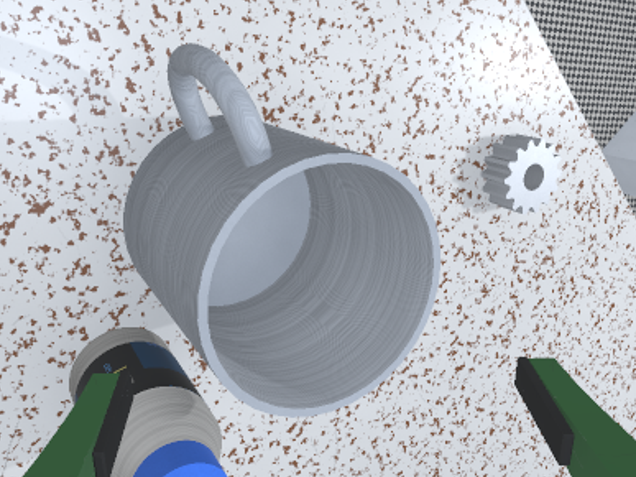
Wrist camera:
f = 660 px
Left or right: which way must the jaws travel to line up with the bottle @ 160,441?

left

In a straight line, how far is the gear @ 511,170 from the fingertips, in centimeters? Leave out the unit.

21.6

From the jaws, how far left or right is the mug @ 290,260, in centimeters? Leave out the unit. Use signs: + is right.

-0.4

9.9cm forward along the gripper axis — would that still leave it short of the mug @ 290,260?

Yes

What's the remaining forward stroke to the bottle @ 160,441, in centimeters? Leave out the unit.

4.4

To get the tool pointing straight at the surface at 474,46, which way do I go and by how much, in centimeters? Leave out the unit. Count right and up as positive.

(8.9, 4.6)

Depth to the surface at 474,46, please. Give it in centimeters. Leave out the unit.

33.1

